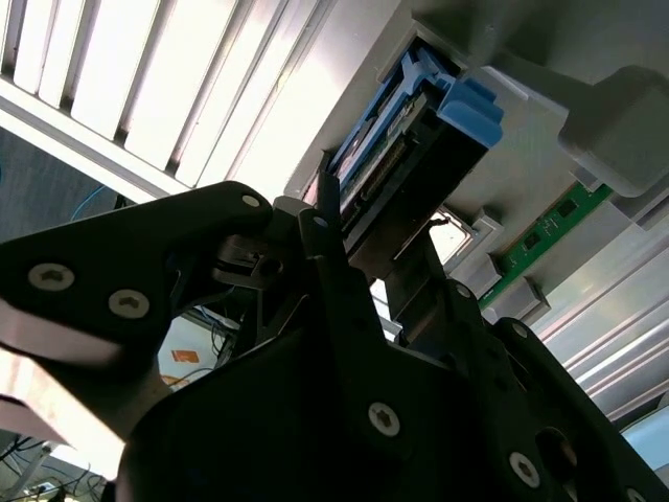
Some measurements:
Operator: What's the camera depth reading for pixel (148,24)?
Robot: 0.247m
Operator: Tell me the distance from the camera to pixel (86,352).
Robot: 0.063m
Operator: What depth does the camera see pixel (650,430) at?
Robot: 0.325m
Operator: So is pixel (299,190) further from the camera than 0.1m, would you say? Reply YES or NO.
Robot: YES
